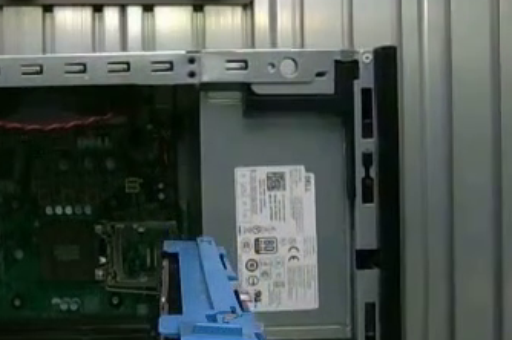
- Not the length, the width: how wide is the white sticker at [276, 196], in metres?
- approximately 0.042 metres
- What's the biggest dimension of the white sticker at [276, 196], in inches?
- approximately 3.0 inches
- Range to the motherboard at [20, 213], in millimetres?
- approximately 464 millimetres
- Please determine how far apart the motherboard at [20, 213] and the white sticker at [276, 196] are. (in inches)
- approximately 8.7 inches
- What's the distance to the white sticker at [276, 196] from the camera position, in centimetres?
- approximately 32.5 centimetres
